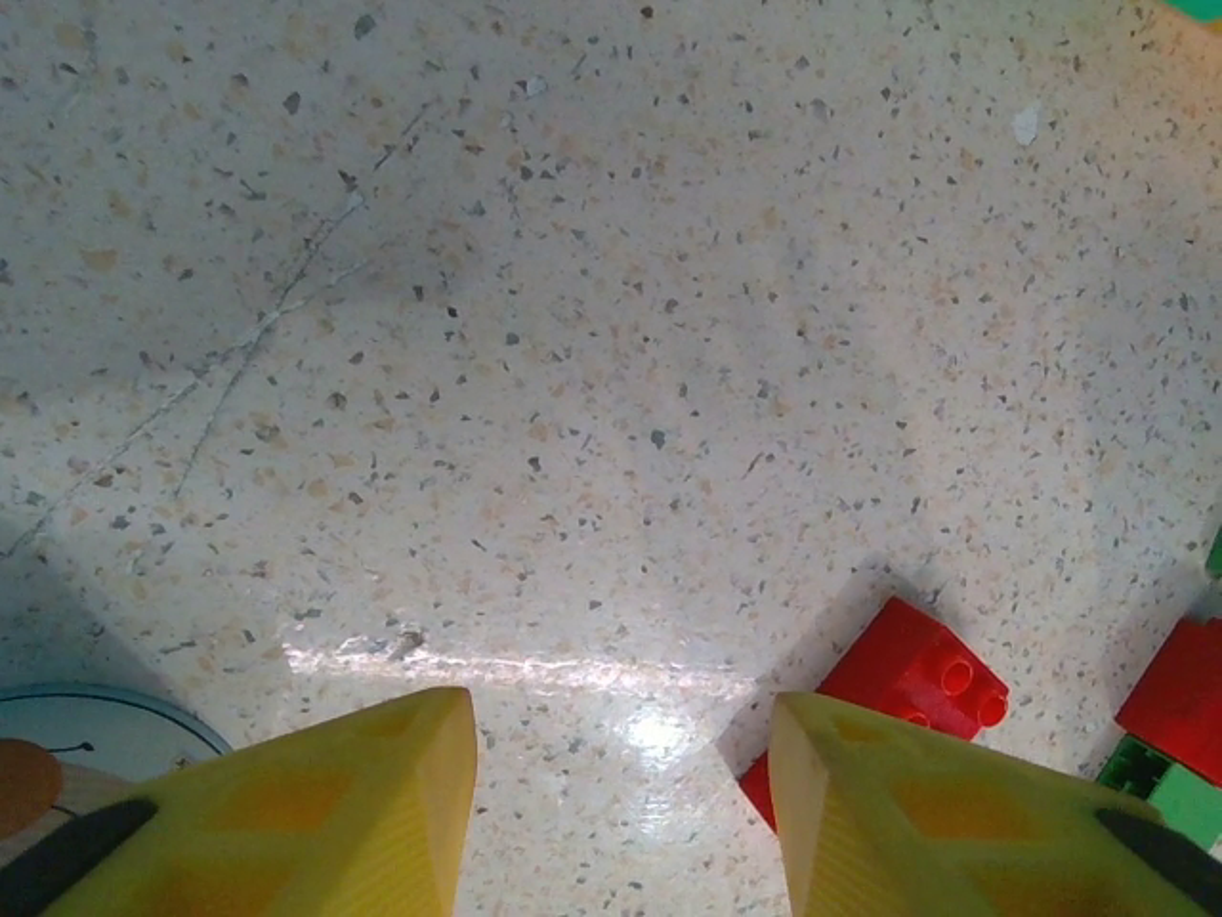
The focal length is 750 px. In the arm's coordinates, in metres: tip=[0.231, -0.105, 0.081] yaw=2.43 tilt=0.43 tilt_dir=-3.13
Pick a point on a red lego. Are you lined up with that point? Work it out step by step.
Red lego: at (898, 673)
Spot straight below the gripper: (513, 556)
Error right in the picture: about 0.089 m
Error up in the picture: about -0.034 m
Picture right, in the arm's axes = (cos(yaw), sin(yaw)) = (cos(2.43), sin(2.43)) = (-0.757, 0.653)
Picture up, in the arm's axes = (-sin(yaw), cos(yaw)) = (-0.653, -0.757)
Move = error right * picture right + error up * picture up = 0.089 * (-0.757, 0.653) + (-0.034) * (-0.653, -0.757) = (-0.045, 0.084) m
Goal = tip + move = (0.231, -0.105) + (-0.045, 0.084) = (0.186, -0.021) m
Length of the move = sqrt((-0.045)^2 + 0.084^2) = 0.095 m
Lined up (within 0.02 m)? 0.095 >= 0.02, so no
